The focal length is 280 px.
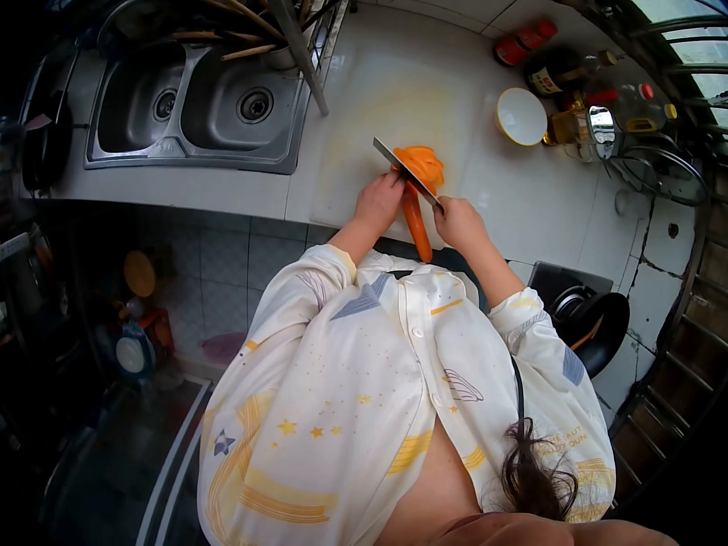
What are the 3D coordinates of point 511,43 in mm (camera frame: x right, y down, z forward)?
(308, -503, 386)

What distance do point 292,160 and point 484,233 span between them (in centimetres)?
39.8

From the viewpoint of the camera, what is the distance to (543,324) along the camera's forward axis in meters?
0.345

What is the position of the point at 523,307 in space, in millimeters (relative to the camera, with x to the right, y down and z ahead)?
(230, 50, 355)

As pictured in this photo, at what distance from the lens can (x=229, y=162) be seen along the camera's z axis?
51.6 centimetres

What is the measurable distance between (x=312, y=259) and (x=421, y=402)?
0.719 ft

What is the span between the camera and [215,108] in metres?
0.576

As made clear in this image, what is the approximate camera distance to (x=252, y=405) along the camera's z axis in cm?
18.7

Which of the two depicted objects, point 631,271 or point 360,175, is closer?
point 360,175

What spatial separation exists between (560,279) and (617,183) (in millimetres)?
367

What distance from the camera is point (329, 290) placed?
13.91 inches

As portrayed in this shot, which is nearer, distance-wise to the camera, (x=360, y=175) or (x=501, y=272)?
(x=501, y=272)

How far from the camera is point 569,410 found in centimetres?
20.0

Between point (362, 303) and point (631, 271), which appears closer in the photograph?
point (362, 303)

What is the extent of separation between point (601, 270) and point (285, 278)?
0.898 meters

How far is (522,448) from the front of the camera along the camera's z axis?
0.547ft

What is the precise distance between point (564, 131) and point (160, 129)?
3.621 ft

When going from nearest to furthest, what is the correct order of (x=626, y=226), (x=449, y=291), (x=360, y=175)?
(x=449, y=291) → (x=360, y=175) → (x=626, y=226)

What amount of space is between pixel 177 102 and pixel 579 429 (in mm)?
901

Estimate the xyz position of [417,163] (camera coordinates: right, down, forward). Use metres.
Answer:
(0.101, -0.213, 0.505)

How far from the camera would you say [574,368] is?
0.888ft

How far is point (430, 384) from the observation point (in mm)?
242

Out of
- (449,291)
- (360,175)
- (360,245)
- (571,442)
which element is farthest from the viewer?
(360,175)
